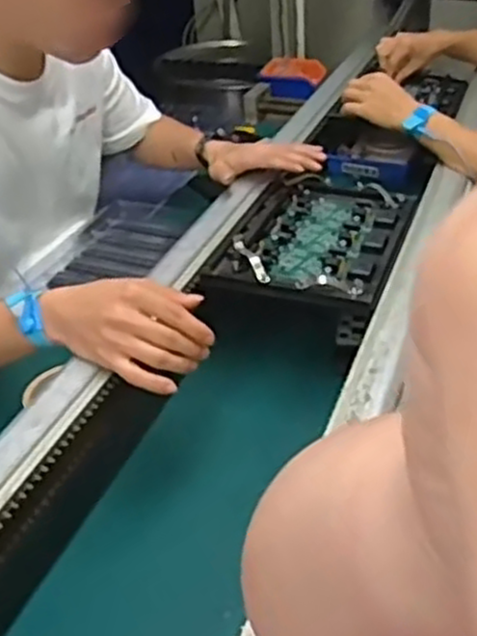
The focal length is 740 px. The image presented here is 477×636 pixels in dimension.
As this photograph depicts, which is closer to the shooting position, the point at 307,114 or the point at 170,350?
the point at 170,350

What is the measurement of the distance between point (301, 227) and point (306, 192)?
74 millimetres

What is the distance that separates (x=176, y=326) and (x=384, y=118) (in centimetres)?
48.4

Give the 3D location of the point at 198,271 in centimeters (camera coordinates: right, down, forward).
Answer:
(-4.1, -5.2, 80.8)

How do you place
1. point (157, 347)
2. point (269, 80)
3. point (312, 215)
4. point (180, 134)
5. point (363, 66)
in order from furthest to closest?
1. point (269, 80)
2. point (363, 66)
3. point (180, 134)
4. point (312, 215)
5. point (157, 347)

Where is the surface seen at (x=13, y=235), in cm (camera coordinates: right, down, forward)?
(-28.2, -10.7, 96.8)

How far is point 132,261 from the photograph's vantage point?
1.022m

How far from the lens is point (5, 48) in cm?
80.6

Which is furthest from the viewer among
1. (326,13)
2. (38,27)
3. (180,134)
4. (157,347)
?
(326,13)

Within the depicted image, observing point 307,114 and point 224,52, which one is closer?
point 307,114

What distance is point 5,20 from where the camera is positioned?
0.767m

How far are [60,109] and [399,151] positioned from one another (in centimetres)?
51.2

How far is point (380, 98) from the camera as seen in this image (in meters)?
1.001

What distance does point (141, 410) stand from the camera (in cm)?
69.7

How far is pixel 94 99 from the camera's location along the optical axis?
1035 millimetres

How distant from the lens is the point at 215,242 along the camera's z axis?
2.733 ft

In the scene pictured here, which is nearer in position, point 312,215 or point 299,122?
point 312,215

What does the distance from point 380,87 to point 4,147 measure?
1.655ft

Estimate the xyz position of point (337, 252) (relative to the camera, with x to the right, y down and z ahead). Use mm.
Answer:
(112, -74, 829)

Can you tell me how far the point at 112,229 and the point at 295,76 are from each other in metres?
0.536

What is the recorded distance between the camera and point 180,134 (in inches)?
41.96

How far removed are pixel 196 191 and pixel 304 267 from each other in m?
0.404

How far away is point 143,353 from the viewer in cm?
68.7
